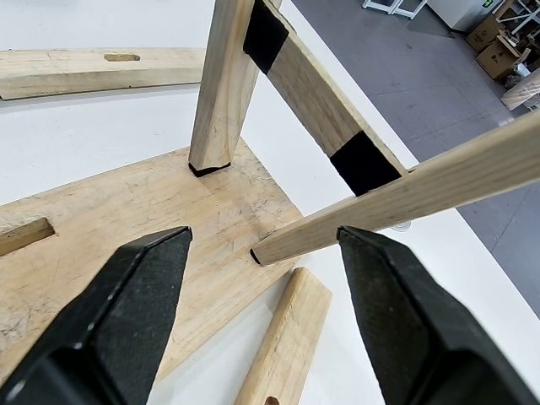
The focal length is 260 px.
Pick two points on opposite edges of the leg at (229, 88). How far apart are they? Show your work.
Physical size ~ 3.3 cm
Opposite edges: (201, 83), (251, 92)
Size in the image = sqrt((251 - 201)**2 + (92 - 83)**2) = 51 px
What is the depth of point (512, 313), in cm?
32.1
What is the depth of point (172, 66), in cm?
26.1
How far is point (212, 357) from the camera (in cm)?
17.8
